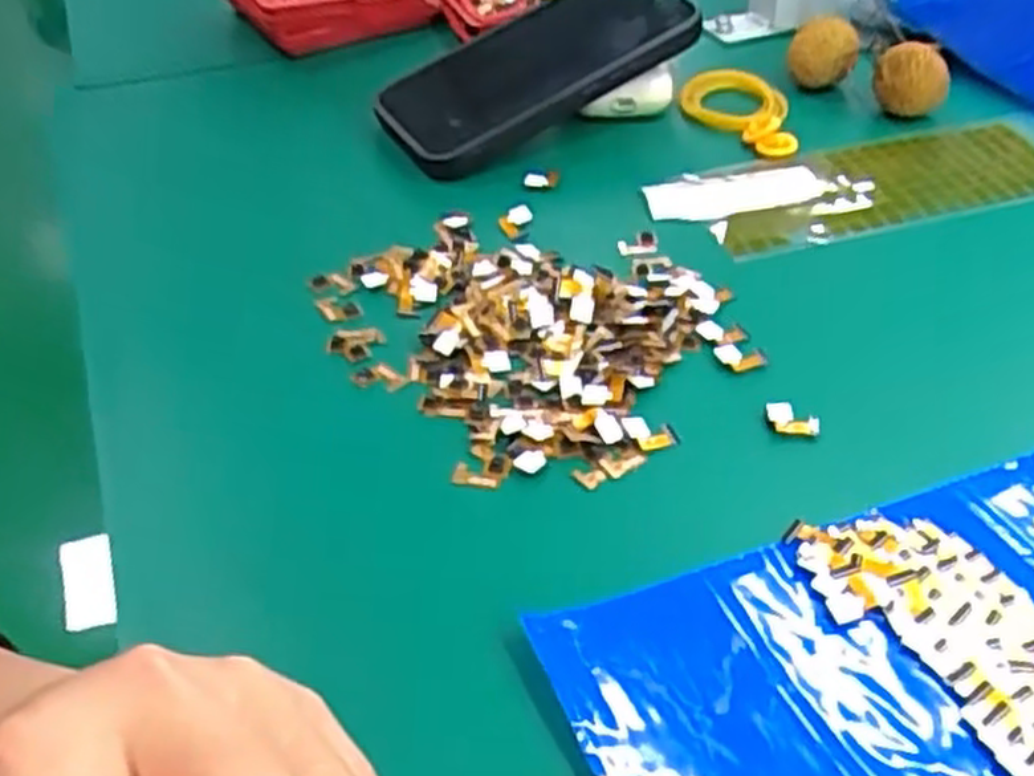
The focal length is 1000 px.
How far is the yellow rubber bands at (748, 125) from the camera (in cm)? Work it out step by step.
Endpoints: (682, 86), (798, 148)
True size ≈ 6.9 cm
Size in the image = √((798 - 682)² + (148 - 86)²) = 132 px
Depth = focal length × true size / size in the image = 1000 × 6.9 / 132 = 52.3 cm
